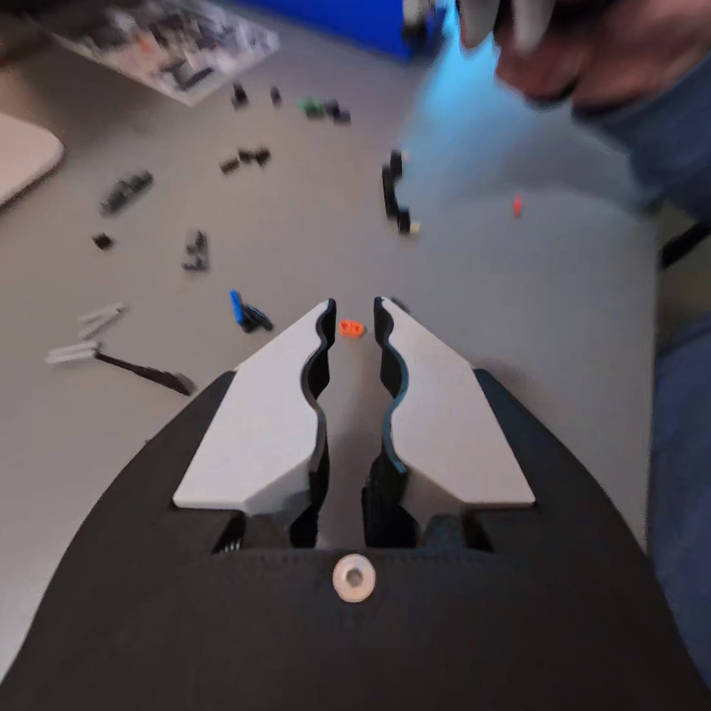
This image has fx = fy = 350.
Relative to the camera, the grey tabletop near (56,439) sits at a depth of 181 millimetres.
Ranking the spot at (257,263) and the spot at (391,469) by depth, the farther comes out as the spot at (257,263).
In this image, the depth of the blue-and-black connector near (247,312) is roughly 216 millimetres.
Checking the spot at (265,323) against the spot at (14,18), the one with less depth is the spot at (265,323).
